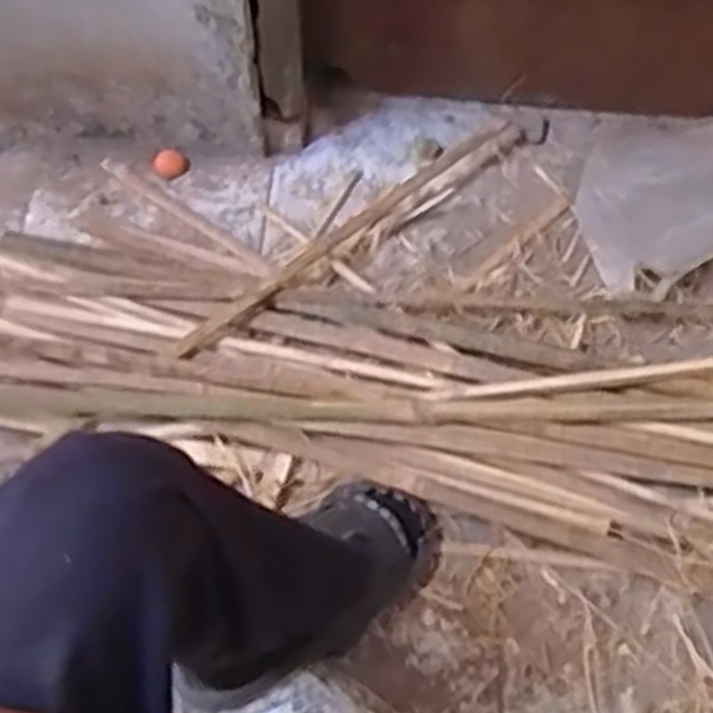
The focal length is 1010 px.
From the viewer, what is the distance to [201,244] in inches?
51.52

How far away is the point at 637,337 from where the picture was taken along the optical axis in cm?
121.9

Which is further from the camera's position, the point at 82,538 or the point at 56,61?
the point at 56,61

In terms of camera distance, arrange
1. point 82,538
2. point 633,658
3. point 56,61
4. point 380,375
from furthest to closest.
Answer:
point 56,61, point 380,375, point 633,658, point 82,538

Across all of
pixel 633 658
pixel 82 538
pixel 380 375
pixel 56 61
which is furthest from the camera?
pixel 56 61

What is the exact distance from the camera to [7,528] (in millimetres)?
511

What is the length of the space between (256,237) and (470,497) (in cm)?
47.1

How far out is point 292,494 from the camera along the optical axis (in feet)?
3.607

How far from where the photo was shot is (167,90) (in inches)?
51.16

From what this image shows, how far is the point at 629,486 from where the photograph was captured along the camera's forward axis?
42.73 inches

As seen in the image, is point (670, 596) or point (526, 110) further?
point (526, 110)

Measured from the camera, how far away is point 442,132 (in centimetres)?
140.8

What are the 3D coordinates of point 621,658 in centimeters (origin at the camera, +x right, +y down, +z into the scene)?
(27.0, 30.7, 102.3)

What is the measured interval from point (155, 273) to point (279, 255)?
162mm

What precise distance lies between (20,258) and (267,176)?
0.337 m

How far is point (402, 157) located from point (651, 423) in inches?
20.46

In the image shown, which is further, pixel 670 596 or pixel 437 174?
pixel 437 174

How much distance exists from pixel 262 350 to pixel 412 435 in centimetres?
21.1

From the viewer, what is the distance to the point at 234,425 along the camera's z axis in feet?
3.678

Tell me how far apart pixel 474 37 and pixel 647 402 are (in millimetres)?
555

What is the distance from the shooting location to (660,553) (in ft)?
3.452

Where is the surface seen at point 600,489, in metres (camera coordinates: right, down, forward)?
(0.263, 0.143, 1.079)

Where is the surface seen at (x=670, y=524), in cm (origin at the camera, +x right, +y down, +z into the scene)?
(33.1, 17.8, 105.6)
